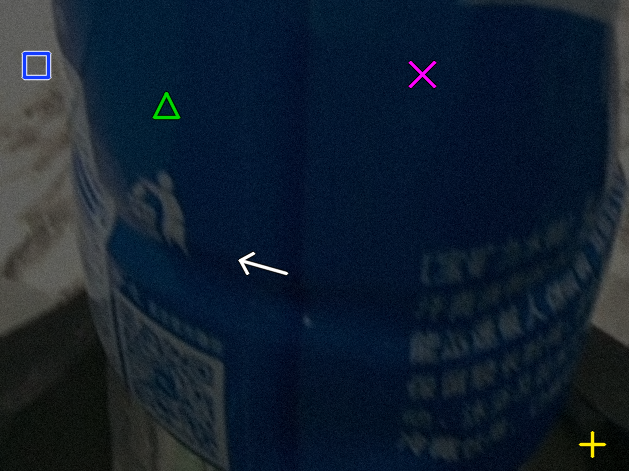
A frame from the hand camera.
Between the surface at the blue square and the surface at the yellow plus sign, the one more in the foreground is the surface at the yellow plus sign.
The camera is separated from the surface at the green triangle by 0.066 m.
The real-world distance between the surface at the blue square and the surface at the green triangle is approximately 0.651 m.
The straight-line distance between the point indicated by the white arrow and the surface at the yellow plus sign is 0.033 m.
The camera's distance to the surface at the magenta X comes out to 0.059 m.
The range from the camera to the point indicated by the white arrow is 0.070 m.
